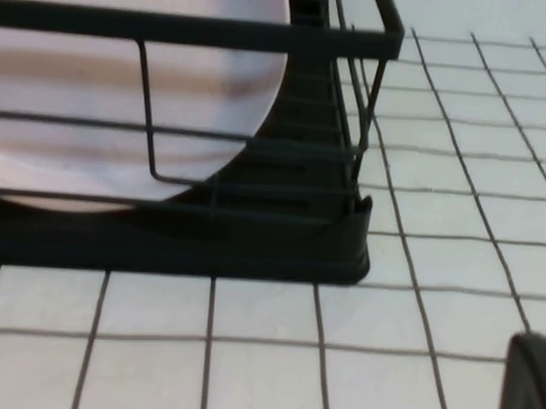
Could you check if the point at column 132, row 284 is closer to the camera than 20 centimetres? no
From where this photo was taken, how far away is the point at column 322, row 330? It's about 33.2 centimetres away.
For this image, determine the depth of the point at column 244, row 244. About 34.5 centimetres.
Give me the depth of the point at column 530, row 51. It's about 58.9 centimetres away.
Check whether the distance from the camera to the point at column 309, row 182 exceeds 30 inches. no
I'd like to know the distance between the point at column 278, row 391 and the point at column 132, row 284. Around 8.7 centimetres, point to point.
